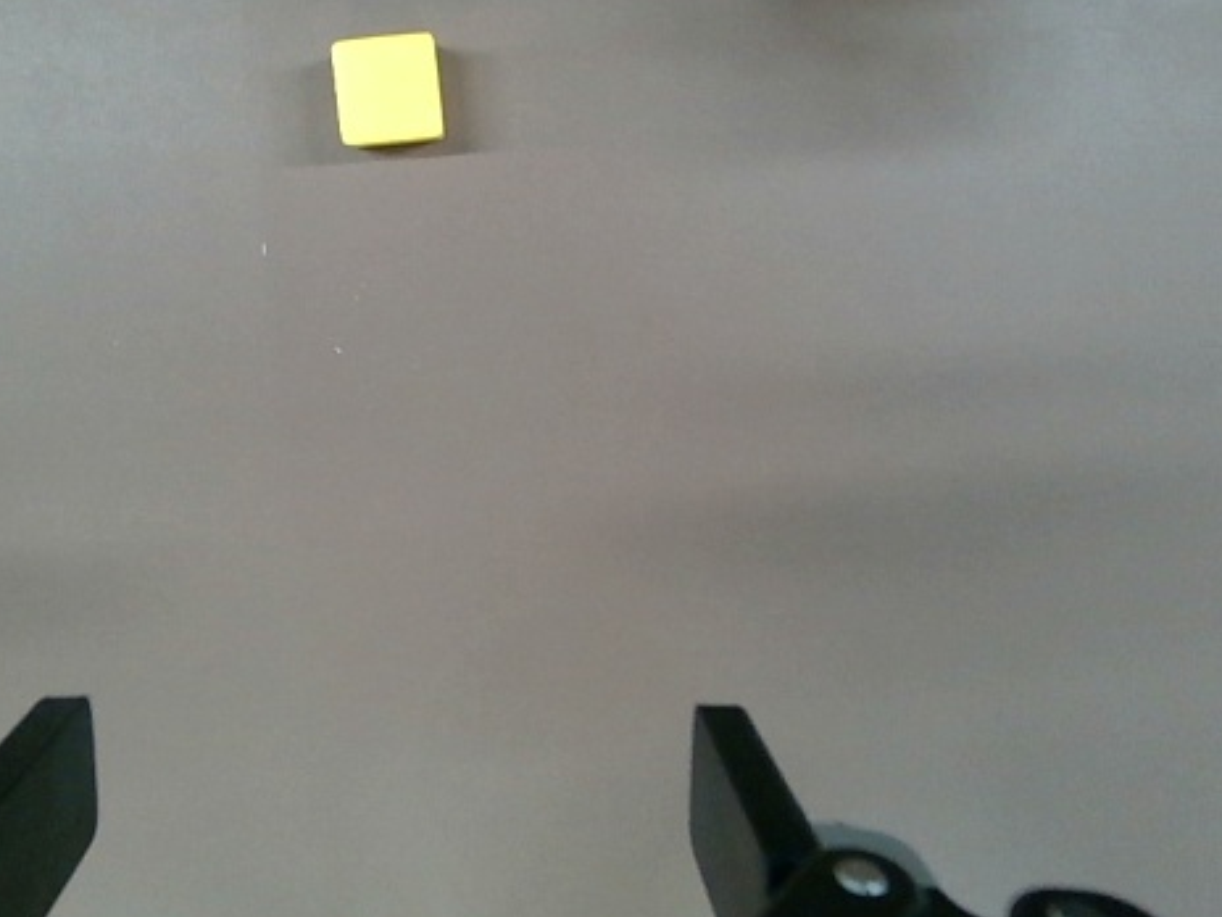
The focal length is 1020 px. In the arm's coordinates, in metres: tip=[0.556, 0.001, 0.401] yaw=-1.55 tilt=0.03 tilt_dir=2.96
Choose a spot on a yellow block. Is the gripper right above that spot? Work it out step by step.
Yellow block: at (385, 72)
Going straight down, the gripper lands at: (448, 360)
Error right in the picture ≈ -0.026 m
Error up in the picture ≈ 0.149 m
Picture right, in the arm's axes = (cos(yaw), sin(yaw)) = (cos(-1.55), sin(-1.55)) = (0.021, -1.000)
Picture up, in the arm's axes = (-sin(yaw), cos(yaw)) = (1.000, 0.021)
Move = error right × picture right + error up × picture up = -0.026 × (0.021, -1.000) + 0.149 × (1.000, 0.021) = (0.148, 0.029) m
Target = tip + move = (0.556, 0.001) + (0.148, 0.029) = (0.704, 0.030) m
Length of the move = √(0.148² + 0.029²) = 0.151 m
Lined up (within 0.02 m)? 0.151 ≥ 0.02, so no
